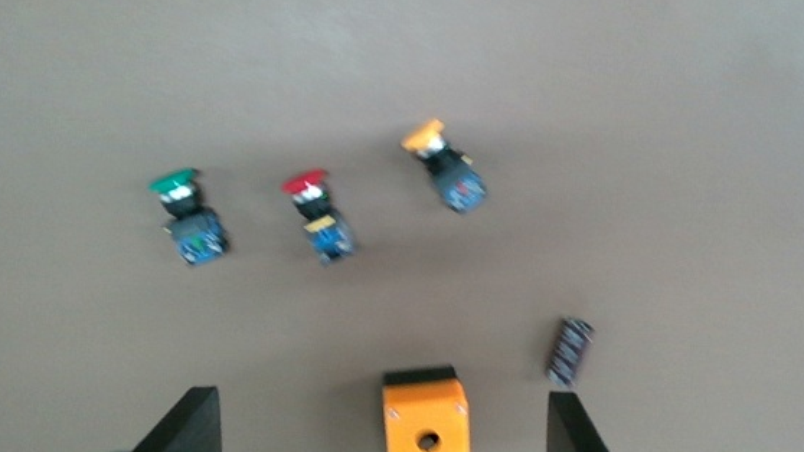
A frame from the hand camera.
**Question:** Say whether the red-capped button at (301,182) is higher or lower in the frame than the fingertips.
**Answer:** Higher.

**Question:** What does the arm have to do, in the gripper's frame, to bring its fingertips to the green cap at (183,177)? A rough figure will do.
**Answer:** Left by 7 inches, up by 2 inches and forward by 12 inches.

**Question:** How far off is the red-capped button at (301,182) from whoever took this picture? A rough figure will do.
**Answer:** 19 inches.

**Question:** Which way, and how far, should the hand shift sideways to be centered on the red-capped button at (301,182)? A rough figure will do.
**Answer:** Left by 4 inches.

